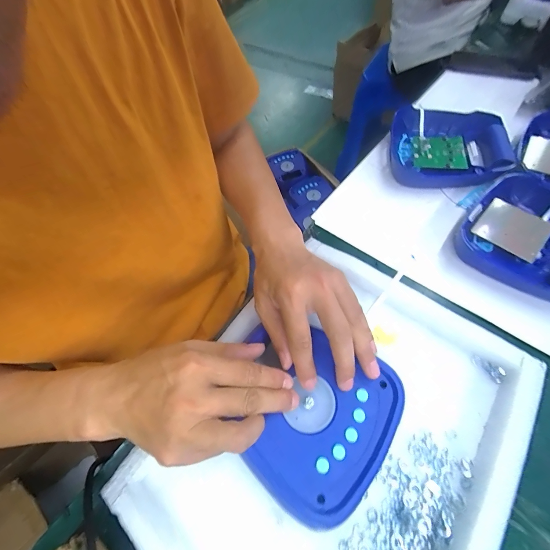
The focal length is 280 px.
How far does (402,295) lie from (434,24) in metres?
0.985

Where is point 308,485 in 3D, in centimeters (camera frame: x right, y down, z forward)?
(3.0, 18.2, 24.6)

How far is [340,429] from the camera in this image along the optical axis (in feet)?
0.869

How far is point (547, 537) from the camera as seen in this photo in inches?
10.07

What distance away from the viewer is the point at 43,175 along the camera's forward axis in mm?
214

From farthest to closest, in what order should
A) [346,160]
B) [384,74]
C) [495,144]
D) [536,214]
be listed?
[346,160]
[384,74]
[495,144]
[536,214]

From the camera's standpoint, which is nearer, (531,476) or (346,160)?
(531,476)

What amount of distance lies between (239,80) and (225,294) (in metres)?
0.323

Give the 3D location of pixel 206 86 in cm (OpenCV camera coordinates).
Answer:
(-7.8, -21.6, 32.6)

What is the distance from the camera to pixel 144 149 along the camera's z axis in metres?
0.275

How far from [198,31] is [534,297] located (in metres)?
0.495

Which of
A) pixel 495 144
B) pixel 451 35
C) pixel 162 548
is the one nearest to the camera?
pixel 162 548

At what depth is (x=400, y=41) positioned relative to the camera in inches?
36.90

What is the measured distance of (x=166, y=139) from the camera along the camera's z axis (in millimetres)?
293

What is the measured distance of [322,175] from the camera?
108.1 cm

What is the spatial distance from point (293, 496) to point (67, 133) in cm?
34.3

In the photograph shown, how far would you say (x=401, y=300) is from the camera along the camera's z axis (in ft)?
1.132

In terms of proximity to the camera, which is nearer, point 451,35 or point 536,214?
point 536,214

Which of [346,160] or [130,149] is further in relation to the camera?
[346,160]

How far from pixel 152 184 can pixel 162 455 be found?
9.81 inches

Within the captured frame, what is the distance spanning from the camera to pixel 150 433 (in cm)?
22.6

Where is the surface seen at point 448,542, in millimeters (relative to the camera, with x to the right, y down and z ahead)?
(147, 227, 241)

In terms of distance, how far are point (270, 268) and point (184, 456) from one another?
17.8cm
